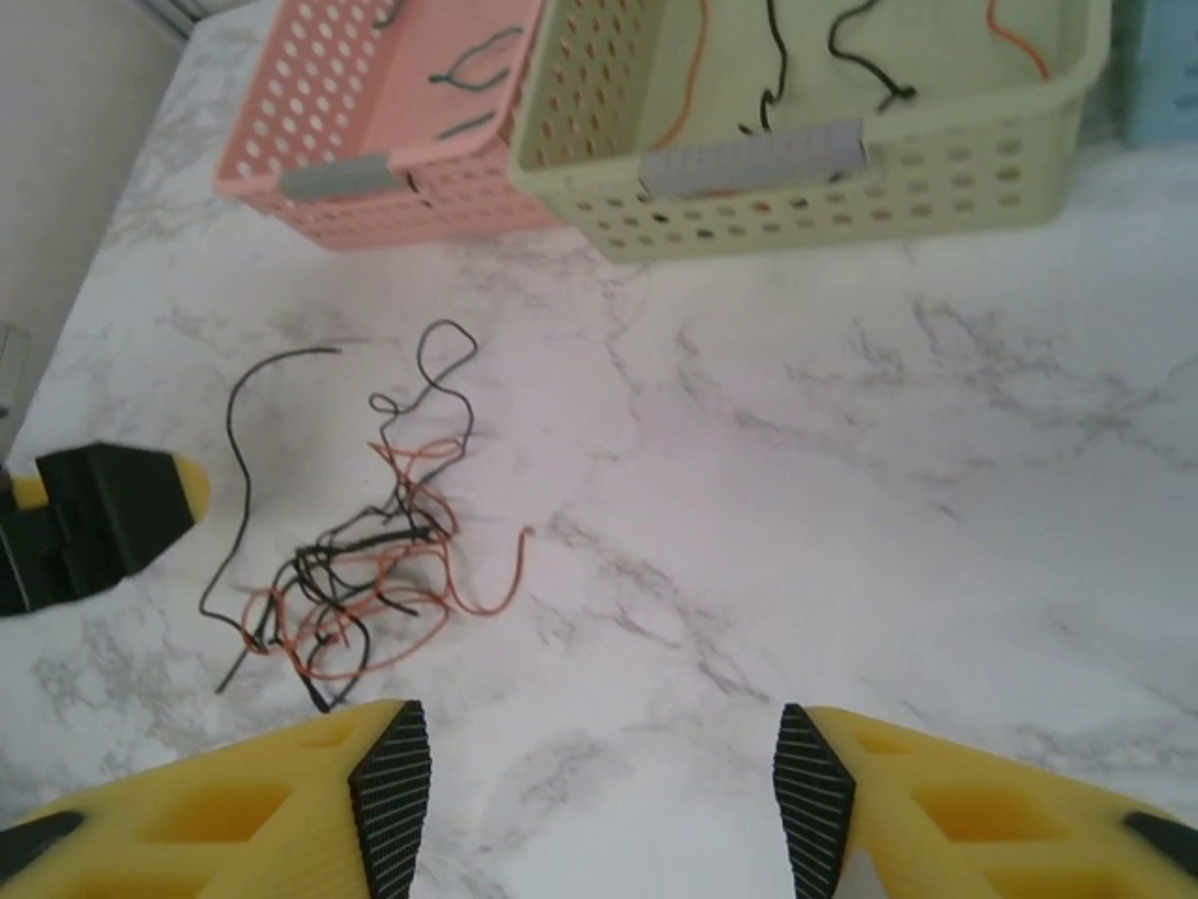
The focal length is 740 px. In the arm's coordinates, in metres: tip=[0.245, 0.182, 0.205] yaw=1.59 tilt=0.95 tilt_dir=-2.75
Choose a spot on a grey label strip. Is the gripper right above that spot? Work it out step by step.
Grey label strip: pixel (820, 150)
Spot straight below the gripper: (862, 756)
Gap right in the image: about 0.026 m, ignoring height (the point only appears left of the landing spot because of the viewpoint)
Gap up in the image: about 0.182 m
Image right, in the arm's axes = (cos(yaw), sin(yaw)) = (cos(1.59), sin(1.59)) = (-0.019, 1.000)
Image up, in the arm's axes = (-sin(yaw), cos(yaw)) = (-1.000, -0.019)
Move = gap right * image right + gap up * image up = 0.026 * (-0.019, 1.000) + 0.182 * (-1.000, -0.019) = (-0.182, 0.023) m
New position = tip + move = (0.245, 0.182) + (-0.182, 0.023) = (0.063, 0.205) m
Distance to move = sqrt((-0.182)^2 + 0.023^2) = 0.183 m
Lined up (within 0.02 m)? 0.183 >= 0.02, so no
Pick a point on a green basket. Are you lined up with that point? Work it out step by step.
Green basket: pixel (966, 158)
Spot straight below the gripper: (862, 756)
Gap right in the image: about 0.069 m
Gap up in the image: about 0.186 m
Image right, in the arm's axes = (cos(yaw), sin(yaw)) = (cos(1.59), sin(1.59)) = (-0.019, 1.000)
Image up, in the arm's axes = (-sin(yaw), cos(yaw)) = (-1.000, -0.019)
Move = gap right * image right + gap up * image up = 0.069 * (-0.019, 1.000) + 0.186 * (-1.000, -0.019) = (-0.187, 0.065) m
New position = tip + move = (0.245, 0.182) + (-0.187, 0.065) = (0.058, 0.247) m
Distance to move = sqrt((-0.187)^2 + 0.065^2) = 0.198 m
Lined up (within 0.02 m)? 0.198 >= 0.02, so no
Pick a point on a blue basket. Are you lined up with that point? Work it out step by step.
Blue basket: pixel (1157, 55)
Spot straight below the gripper: (862, 756)
Gap right in the image: about 0.126 m
Gap up in the image: about 0.202 m
Image right, in the arm's axes = (cos(yaw), sin(yaw)) = (cos(1.59), sin(1.59)) = (-0.019, 1.000)
Image up, in the arm's axes = (-sin(yaw), cos(yaw)) = (-1.000, -0.019)
Move = gap right * image right + gap up * image up = 0.126 * (-0.019, 1.000) + 0.202 * (-1.000, -0.019) = (-0.204, 0.122) m
New position = tip + move = (0.245, 0.182) + (-0.204, 0.122) = (0.041, 0.304) m
Distance to move = sqrt((-0.204)^2 + 0.122^2) = 0.238 m
Lined up (within 0.02 m)? 0.238 >= 0.02, so no
